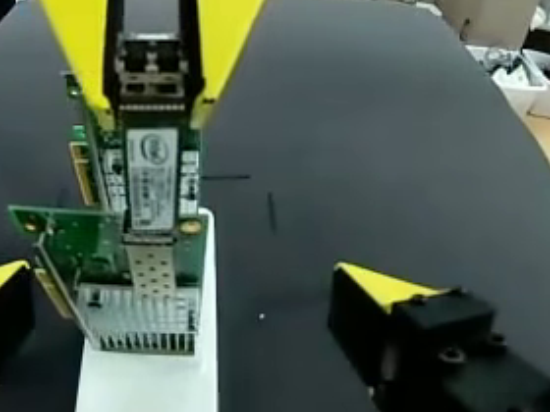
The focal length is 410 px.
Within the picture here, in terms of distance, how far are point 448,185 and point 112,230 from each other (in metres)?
0.325

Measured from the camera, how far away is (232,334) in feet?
0.837

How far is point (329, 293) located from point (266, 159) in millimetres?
131

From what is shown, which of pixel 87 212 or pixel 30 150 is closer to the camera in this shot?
pixel 87 212

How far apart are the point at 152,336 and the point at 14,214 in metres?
0.106

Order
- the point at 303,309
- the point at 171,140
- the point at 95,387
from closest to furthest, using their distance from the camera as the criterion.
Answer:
1. the point at 171,140
2. the point at 95,387
3. the point at 303,309

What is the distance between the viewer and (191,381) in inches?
8.85

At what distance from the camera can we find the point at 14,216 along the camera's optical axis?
11.6 centimetres

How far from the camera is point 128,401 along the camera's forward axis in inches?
8.20

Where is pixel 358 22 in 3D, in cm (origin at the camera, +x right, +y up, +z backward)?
(12.9, 25.2, -54.1)

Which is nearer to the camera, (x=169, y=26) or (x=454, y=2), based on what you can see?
(x=169, y=26)

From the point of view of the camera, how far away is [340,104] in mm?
417

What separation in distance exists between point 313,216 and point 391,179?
89 millimetres

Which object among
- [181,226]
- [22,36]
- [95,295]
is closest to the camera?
[181,226]

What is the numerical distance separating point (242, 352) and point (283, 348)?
26 millimetres

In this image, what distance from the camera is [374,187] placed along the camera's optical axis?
353mm

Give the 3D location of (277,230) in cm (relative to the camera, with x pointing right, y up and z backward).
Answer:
(0.3, -1.8, -31.1)

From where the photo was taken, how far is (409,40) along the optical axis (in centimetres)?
53.1

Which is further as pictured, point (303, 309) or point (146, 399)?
point (303, 309)

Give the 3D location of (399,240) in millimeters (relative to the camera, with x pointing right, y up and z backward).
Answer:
(100, -30, -322)

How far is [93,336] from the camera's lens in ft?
0.644

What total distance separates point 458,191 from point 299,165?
0.156 metres

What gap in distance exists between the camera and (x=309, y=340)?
0.261m
